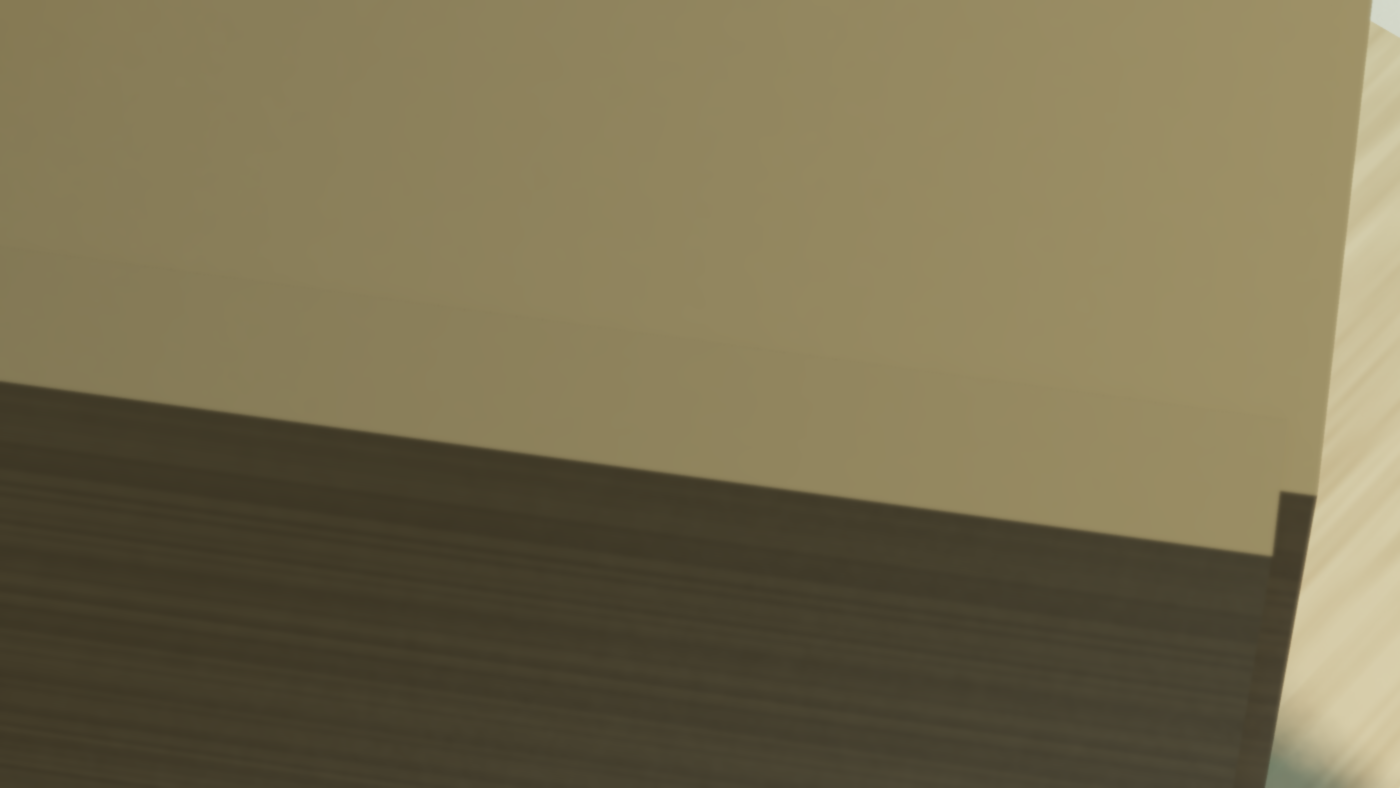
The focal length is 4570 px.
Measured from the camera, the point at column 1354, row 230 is 115.3 centimetres away.
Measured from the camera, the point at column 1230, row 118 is 45.2 centimetres away.
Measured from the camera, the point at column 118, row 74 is 45.6 centimetres away.
